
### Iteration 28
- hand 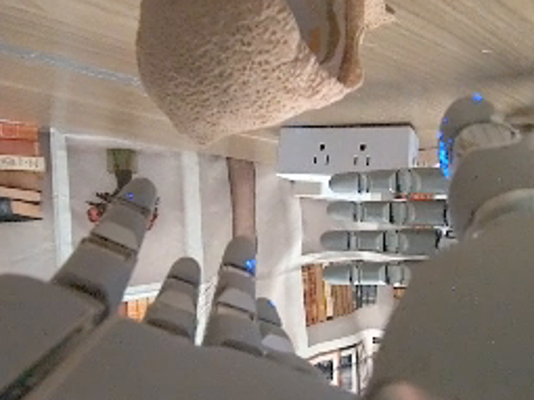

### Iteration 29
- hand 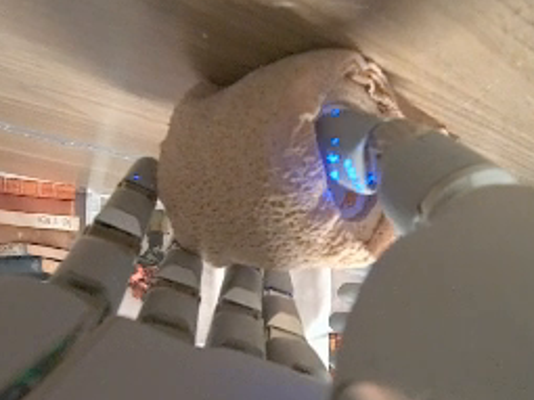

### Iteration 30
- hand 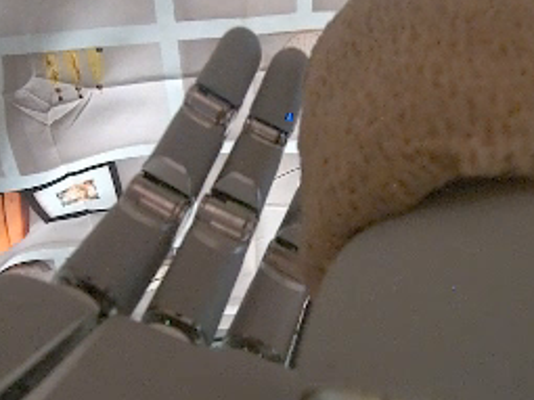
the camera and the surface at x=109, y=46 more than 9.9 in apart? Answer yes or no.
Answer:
yes
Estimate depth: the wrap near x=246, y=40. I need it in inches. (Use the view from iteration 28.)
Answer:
6.0
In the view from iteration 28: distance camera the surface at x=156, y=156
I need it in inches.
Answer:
26.4
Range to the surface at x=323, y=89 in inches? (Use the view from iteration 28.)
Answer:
6.4
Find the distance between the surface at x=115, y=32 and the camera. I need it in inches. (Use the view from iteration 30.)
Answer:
19.4
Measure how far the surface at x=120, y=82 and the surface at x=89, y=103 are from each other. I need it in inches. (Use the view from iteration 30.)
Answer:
1.7
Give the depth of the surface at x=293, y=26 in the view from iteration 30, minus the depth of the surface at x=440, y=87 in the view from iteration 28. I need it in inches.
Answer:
7.4
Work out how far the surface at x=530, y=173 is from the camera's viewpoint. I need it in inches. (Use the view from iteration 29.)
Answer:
9.7
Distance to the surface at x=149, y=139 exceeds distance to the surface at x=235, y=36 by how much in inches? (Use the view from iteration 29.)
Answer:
5.6
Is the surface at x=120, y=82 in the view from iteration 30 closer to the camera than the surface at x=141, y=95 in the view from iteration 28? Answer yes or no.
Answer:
no
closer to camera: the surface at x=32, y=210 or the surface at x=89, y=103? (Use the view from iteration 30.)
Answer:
surface at x=89, y=103
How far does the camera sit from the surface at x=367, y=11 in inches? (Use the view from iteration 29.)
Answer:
4.6
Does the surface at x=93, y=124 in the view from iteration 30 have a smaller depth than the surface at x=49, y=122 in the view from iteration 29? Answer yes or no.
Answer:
no
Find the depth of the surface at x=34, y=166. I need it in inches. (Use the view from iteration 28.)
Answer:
22.6
